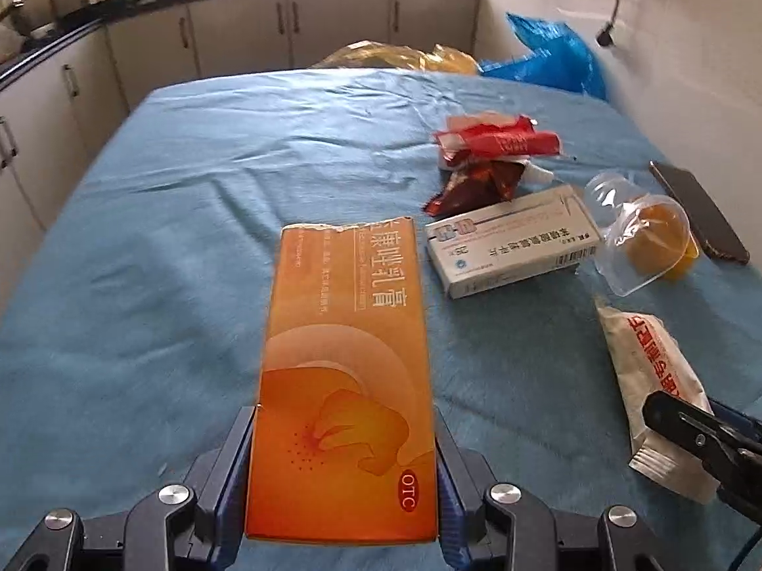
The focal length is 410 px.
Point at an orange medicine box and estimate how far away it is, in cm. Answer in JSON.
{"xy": [341, 469], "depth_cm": 9.1}
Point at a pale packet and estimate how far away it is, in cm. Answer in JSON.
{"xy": [647, 359], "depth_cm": 16.7}
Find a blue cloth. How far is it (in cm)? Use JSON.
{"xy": [121, 362], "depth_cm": 19.9}
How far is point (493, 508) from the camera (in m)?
0.072
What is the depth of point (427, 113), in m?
0.391
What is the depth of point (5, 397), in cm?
17.8
